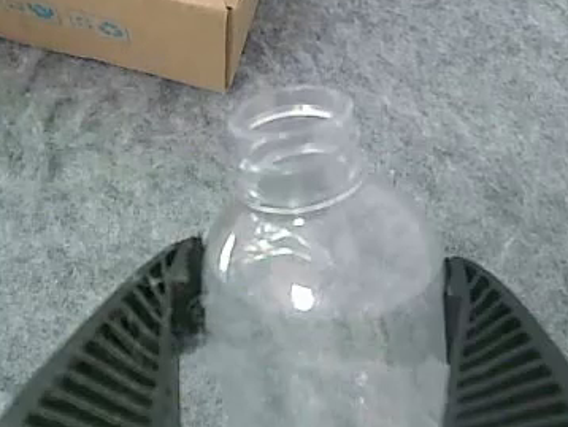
what depth is the spot at <146, 170> at
9.8 inches

How far is the spot at <102, 292> from me, looking through this camera?
9.2 inches

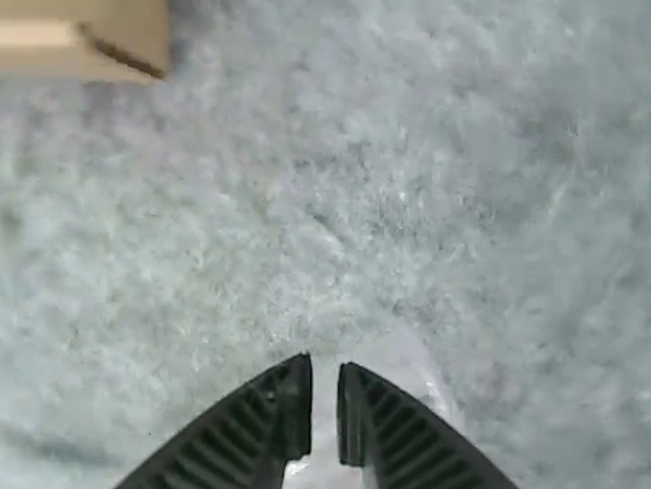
what depth is the spot at <405, 51> at
7.1 inches

How far is the spot at <325, 434> from me, looking through this camera?
7.7 inches

